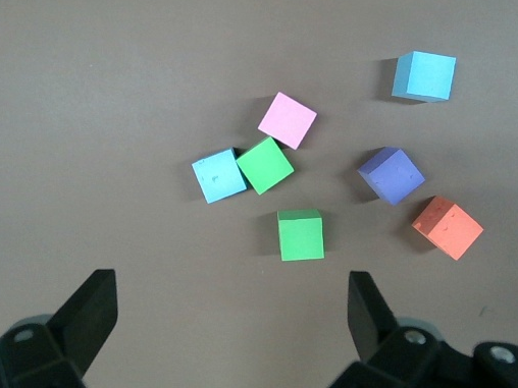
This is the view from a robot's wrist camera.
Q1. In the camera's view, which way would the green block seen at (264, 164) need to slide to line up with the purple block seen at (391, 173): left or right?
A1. right

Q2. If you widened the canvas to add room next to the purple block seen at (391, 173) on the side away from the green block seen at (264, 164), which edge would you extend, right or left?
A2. right

